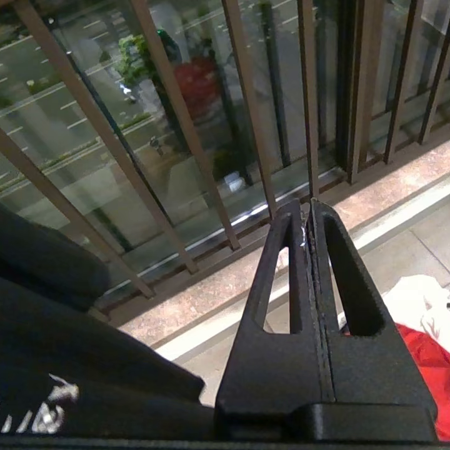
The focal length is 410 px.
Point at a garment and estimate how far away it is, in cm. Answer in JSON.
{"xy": [416, 299], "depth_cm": 92.8}
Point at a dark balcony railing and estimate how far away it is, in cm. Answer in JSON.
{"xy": [141, 117], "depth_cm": 72.6}
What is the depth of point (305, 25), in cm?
70.1
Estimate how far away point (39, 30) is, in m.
0.534
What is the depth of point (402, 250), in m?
1.362
